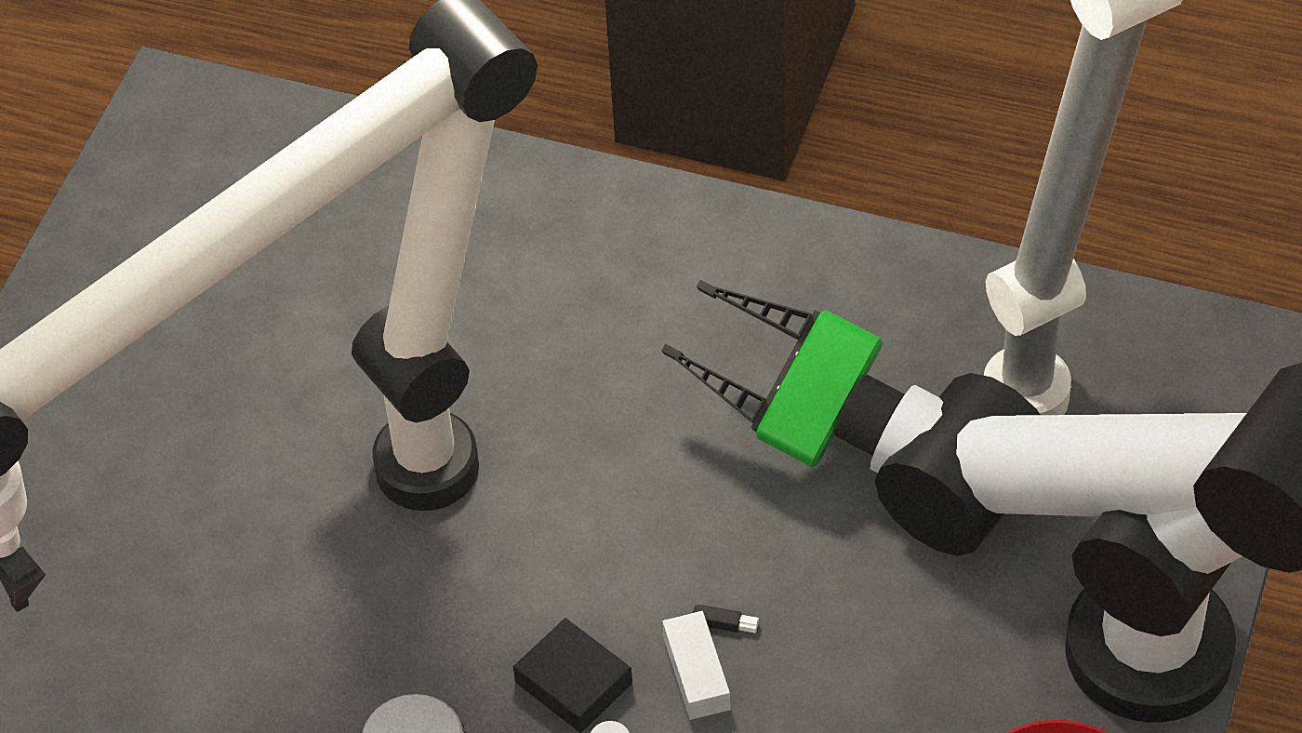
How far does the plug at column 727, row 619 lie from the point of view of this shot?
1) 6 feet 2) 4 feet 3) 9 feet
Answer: 3) 9 feet
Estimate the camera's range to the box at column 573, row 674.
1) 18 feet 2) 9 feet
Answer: 2) 9 feet
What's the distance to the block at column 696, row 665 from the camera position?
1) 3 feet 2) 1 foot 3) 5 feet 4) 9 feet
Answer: 4) 9 feet
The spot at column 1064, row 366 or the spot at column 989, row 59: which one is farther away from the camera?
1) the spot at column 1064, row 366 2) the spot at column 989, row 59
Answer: 2) the spot at column 989, row 59
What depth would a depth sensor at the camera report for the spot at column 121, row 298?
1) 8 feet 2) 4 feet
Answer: 1) 8 feet
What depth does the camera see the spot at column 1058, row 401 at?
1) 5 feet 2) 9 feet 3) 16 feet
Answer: 2) 9 feet
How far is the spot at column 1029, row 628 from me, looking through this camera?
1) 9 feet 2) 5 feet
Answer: 1) 9 feet
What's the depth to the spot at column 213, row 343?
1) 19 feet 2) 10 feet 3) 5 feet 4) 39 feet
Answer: 2) 10 feet
